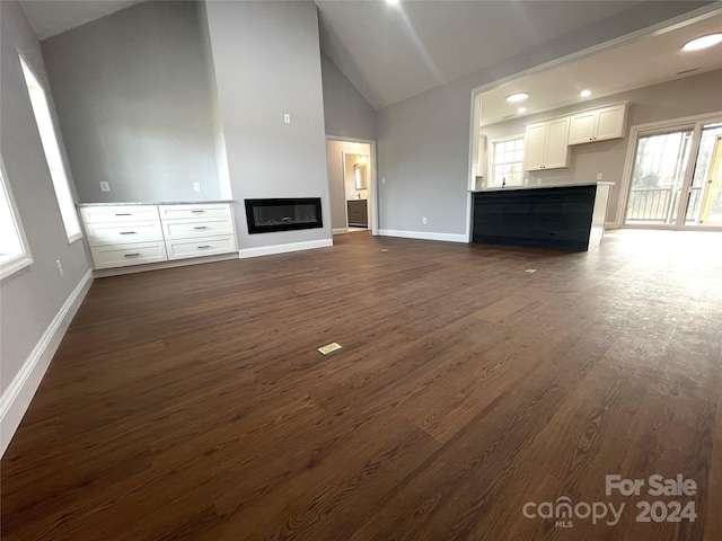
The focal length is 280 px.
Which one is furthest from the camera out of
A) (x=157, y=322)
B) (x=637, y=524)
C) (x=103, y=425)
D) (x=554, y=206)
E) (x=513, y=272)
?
(x=554, y=206)

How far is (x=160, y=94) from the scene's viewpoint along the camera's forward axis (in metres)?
3.81

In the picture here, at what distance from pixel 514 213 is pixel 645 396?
3.72m

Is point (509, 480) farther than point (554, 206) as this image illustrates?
No

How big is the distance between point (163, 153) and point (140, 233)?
1.33m

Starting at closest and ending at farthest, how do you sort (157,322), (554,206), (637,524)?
(637,524)
(157,322)
(554,206)

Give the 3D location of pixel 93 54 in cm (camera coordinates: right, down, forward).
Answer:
(-321, -259, 337)

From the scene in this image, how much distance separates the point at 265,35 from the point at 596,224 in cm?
513

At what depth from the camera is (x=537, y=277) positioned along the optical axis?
8.39ft

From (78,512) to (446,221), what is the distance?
519 centimetres

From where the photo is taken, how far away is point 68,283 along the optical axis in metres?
2.15

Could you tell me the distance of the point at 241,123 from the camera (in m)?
3.84

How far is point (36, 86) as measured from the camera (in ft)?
8.75

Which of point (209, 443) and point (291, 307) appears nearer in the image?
point (209, 443)

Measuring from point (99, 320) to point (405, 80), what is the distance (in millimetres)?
5468

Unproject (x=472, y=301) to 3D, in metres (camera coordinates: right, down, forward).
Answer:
(0.80, 0.22, 2.03)

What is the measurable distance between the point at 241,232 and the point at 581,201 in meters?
4.59

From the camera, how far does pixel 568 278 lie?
2488mm

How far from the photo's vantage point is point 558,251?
374cm

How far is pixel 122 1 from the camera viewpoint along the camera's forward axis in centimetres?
333

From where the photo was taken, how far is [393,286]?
8.11ft

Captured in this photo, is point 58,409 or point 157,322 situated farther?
point 157,322

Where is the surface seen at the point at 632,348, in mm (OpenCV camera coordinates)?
(1299, 375, 1346)
